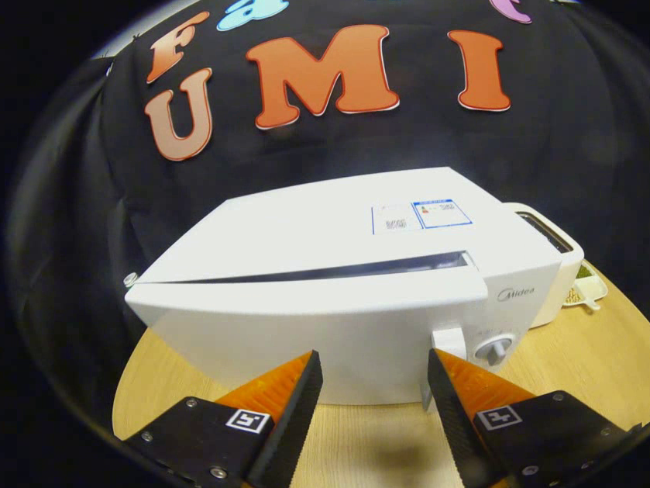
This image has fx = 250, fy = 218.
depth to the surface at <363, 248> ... 19.3 centimetres
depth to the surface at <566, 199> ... 49.9 centimetres
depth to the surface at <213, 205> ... 73.3 centimetres
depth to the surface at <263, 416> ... 7.1 centimetres
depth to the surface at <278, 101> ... 52.8 centimetres
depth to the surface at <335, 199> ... 30.8 centimetres
